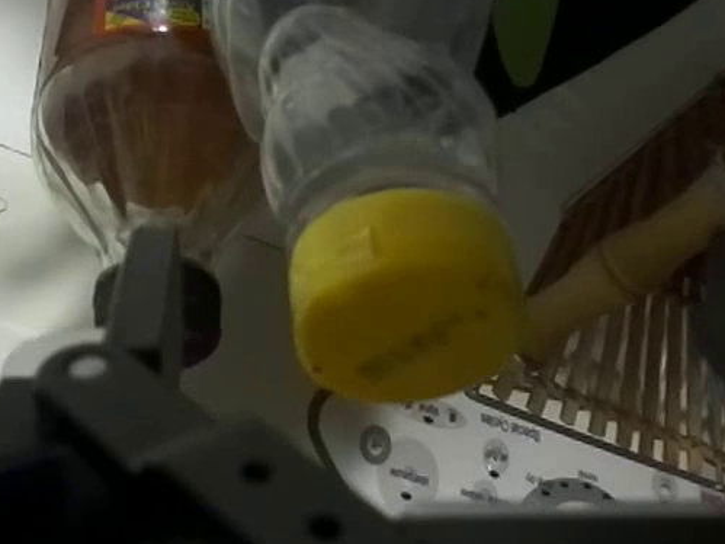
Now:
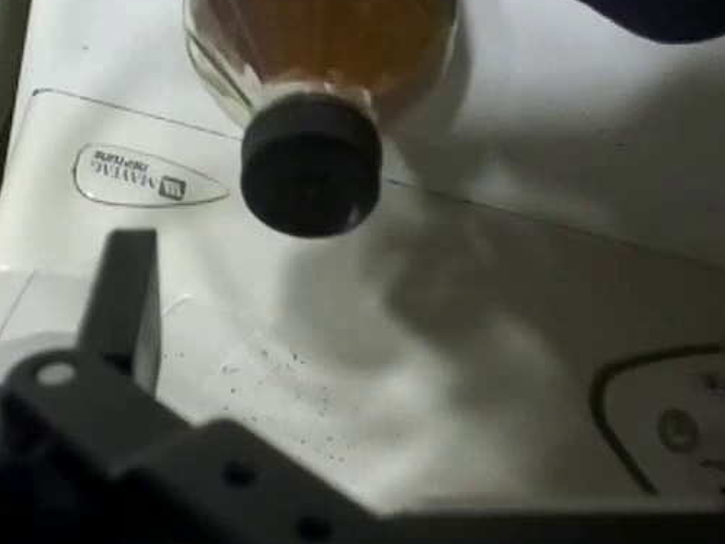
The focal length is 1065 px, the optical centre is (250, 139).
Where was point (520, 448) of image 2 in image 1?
hidden
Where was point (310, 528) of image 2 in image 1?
on the gripper
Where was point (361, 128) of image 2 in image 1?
[209, 292]
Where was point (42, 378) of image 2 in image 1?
on the gripper
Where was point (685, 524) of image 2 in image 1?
on the gripper
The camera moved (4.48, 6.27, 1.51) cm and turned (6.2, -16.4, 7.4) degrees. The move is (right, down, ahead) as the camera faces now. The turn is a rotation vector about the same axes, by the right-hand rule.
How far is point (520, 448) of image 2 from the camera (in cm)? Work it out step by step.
Match in image 1: hidden, so can't triangulate
Depth by eye ≈ 44.7 cm
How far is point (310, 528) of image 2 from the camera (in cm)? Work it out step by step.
Match in image 1: it moves with the camera, so can't triangulate
Depth by eye ≈ 8.5 cm
